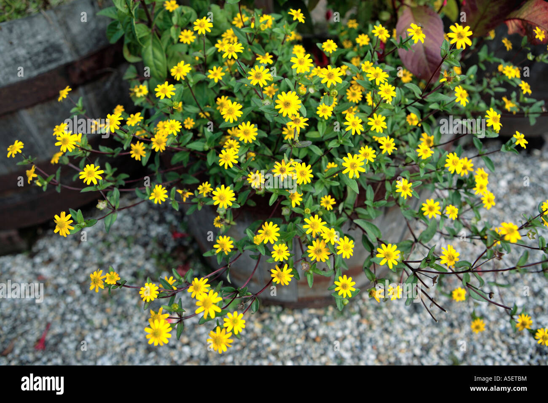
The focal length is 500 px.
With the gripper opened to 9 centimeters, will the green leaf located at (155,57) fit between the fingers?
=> yes
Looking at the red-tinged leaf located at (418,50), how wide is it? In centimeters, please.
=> Approximately 7.8 centimeters.
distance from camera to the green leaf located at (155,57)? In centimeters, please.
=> About 87.5 centimeters.
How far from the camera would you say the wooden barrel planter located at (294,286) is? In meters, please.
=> 1.032 meters, roughly.
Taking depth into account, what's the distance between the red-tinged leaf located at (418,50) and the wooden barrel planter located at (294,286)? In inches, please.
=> About 20.3 inches, straight-line.
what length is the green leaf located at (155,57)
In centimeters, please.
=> 7.8 centimeters or so.
